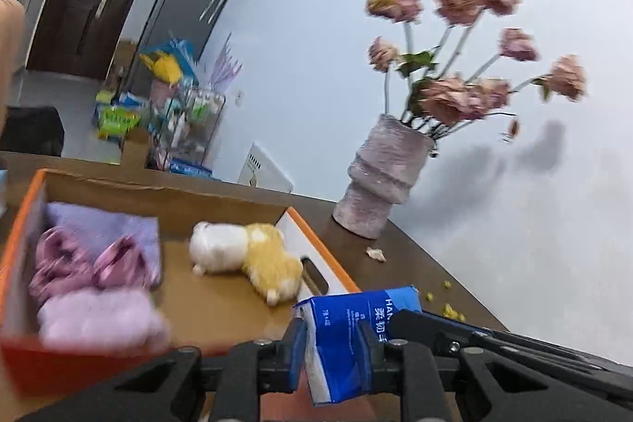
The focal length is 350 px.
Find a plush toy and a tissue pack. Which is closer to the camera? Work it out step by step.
Plush toy: pixel (218, 247), depth ~ 36.2 cm
Tissue pack: pixel (332, 318), depth ~ 15.6 cm
Comparison: 15.6 < 36.2
Closer to the camera: tissue pack
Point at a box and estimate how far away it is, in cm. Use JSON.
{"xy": [211, 312], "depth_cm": 33.0}
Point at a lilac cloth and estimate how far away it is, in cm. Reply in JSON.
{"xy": [97, 228], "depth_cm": 28.4}
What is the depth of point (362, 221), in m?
0.678
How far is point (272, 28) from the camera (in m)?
1.559
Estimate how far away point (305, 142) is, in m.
1.244
